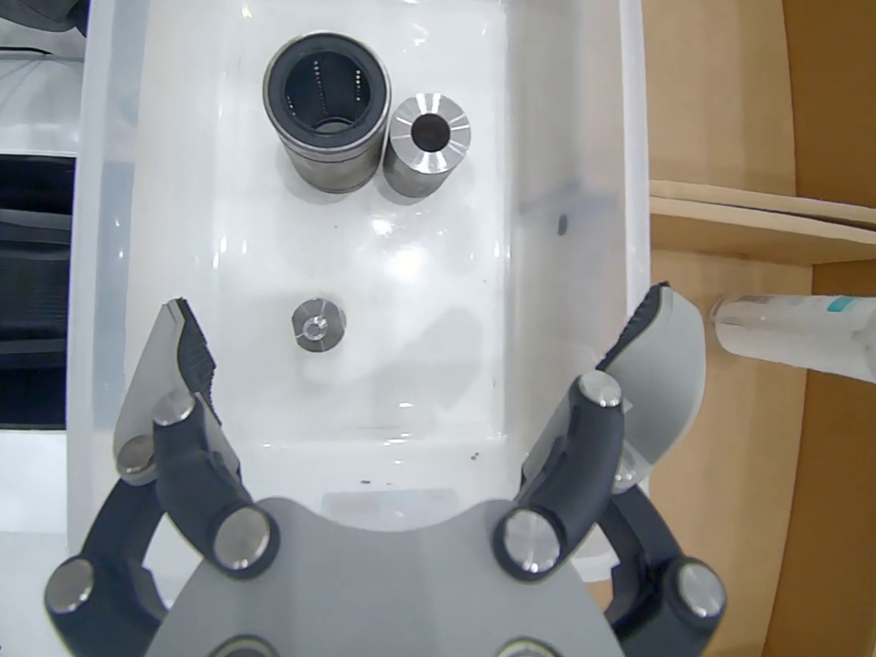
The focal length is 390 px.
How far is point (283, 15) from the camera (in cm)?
22.3
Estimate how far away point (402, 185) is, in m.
0.208
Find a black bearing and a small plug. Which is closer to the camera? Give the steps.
Black bearing: pixel (328, 106), depth ≈ 19.1 cm
Small plug: pixel (319, 327), depth ≈ 17.0 cm
Compare the depths: 17.0 < 19.1
Closer: small plug
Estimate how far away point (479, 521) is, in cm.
6.0
